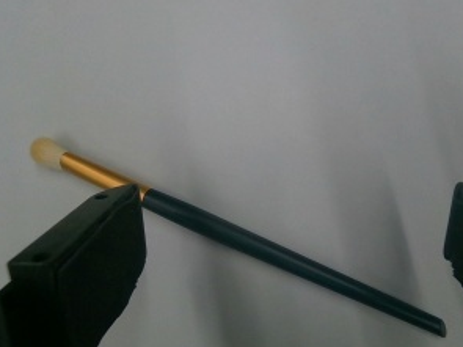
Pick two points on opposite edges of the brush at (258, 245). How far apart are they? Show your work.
True span ≈ 16.1 cm
Edge pixels: (31, 145), (445, 328)
Span in the image = √((445 - 31)² + (328 - 145)²) = 453 px
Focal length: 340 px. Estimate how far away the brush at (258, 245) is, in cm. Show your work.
Depth = focal length × true span / span in the image = 340 × 16.1 / 453 = 12.1 cm
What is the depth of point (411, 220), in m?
0.118
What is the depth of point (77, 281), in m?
0.062
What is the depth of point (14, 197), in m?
0.131
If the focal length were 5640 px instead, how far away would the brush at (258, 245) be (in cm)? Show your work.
Depth = focal length × true span / span in the image = 5640 × 16.1 / 453 = 200.5 cm
